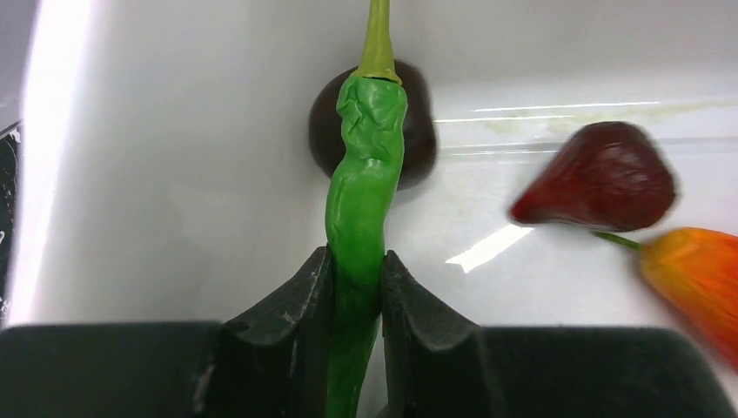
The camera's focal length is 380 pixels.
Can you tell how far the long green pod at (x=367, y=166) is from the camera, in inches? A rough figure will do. 5 inches
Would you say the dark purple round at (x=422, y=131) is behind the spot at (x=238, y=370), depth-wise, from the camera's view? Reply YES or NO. YES
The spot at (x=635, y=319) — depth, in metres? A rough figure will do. 0.17 metres
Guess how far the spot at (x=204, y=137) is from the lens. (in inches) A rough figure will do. 5 inches
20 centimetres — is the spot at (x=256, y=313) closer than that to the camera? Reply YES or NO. YES
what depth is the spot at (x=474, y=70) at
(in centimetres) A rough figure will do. 18 centimetres
